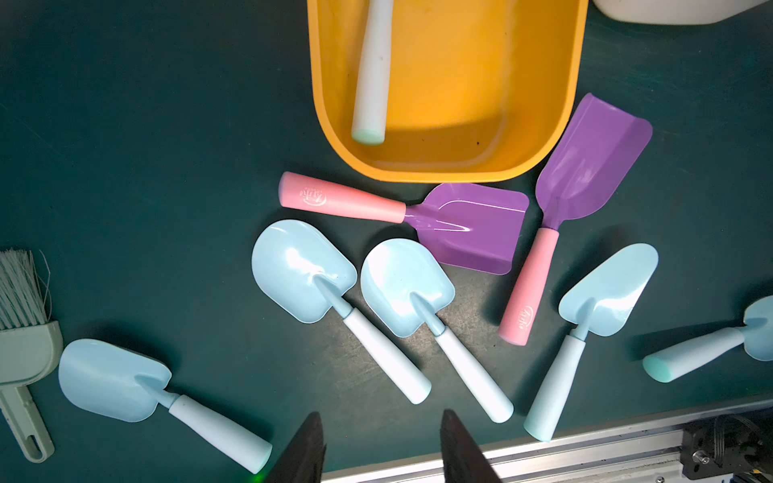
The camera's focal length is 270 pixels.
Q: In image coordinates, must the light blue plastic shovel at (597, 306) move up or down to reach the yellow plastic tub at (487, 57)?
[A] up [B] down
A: [A] up
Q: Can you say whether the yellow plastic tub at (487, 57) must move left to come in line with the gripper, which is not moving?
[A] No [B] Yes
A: [B] Yes
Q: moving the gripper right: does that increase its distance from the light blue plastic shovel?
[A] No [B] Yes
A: [A] No
